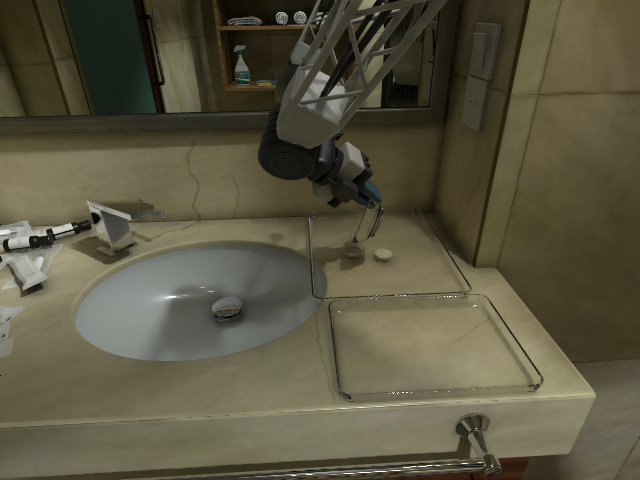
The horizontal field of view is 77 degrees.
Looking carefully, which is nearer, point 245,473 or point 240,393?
point 245,473

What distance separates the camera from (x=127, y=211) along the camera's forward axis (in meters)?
0.76

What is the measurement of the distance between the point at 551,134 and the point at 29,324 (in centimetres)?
92.0

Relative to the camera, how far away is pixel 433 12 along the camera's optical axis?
389 mm

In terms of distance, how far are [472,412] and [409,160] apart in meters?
0.59

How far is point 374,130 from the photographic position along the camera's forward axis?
91.0cm

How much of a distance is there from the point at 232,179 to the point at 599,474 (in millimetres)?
1337

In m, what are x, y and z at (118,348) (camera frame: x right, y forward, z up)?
(-0.369, 0.732, -0.199)

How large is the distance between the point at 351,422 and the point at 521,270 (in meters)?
0.48

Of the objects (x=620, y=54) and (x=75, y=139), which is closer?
(x=620, y=54)

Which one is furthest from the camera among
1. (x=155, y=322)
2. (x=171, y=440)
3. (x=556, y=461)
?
(x=556, y=461)

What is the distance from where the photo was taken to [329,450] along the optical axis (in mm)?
549

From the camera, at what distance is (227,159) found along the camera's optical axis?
0.92 metres

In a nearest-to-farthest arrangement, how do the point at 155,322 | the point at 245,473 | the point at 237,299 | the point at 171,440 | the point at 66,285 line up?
the point at 245,473, the point at 171,440, the point at 66,285, the point at 155,322, the point at 237,299

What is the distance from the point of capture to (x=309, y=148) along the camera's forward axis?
58.3 centimetres

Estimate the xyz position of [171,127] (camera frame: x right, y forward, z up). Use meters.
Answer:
(-0.322, 0.866, 0.244)

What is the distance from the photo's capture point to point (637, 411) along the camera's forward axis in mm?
1035

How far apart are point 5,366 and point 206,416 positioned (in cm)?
32.5

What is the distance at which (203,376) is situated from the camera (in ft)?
1.83

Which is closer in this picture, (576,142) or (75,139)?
(576,142)

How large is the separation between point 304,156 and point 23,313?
0.56 meters

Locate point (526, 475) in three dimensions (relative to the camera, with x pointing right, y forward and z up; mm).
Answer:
(595, 1151, -678)

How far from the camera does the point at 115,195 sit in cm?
82.9
